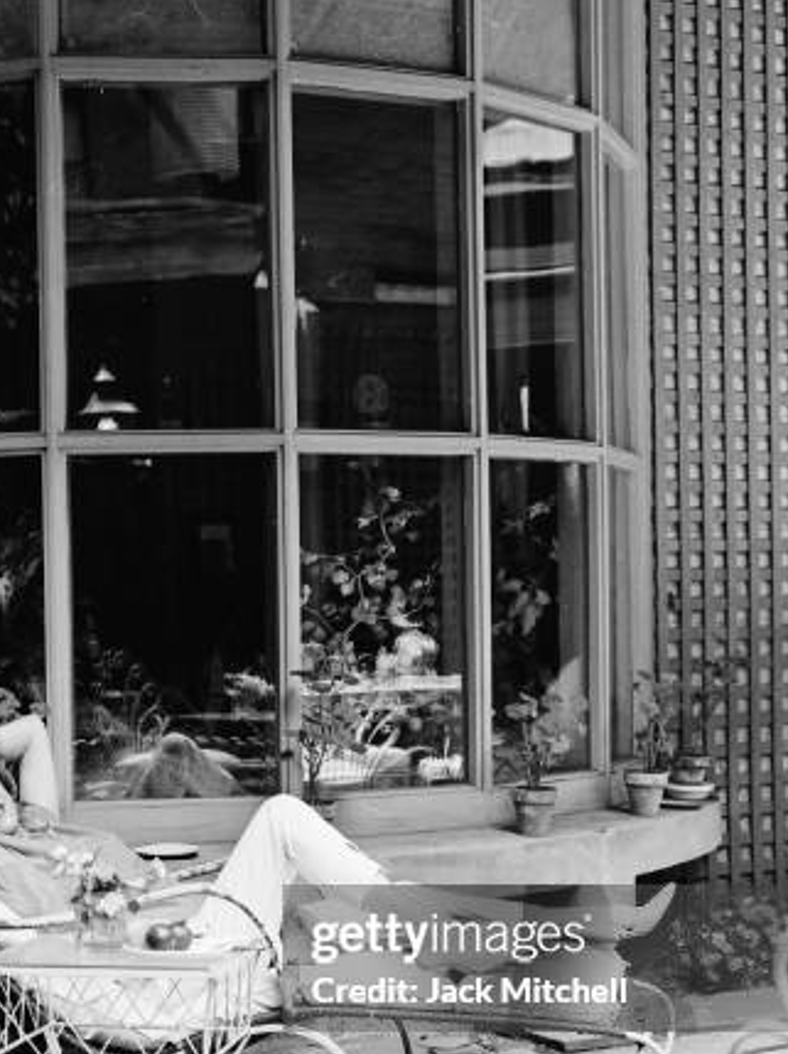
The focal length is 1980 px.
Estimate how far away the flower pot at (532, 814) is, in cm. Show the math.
Edge pixels: (535, 785), (535, 837)
True size ≈ 15.3 cm
Apparent size = 837 − 785 = 52 px
Distance from the camera = focal length × true size / apparent size = 1980 × 15.3 / 52 = 582.6 cm
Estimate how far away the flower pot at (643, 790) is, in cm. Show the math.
Edge pixels: (646, 770), (646, 816)
True size ≈ 14.7 cm
Apparent size = 816 − 770 = 46 px
Distance from the camera = focal length × true size / apparent size = 1980 × 14.7 / 46 = 632.7 cm
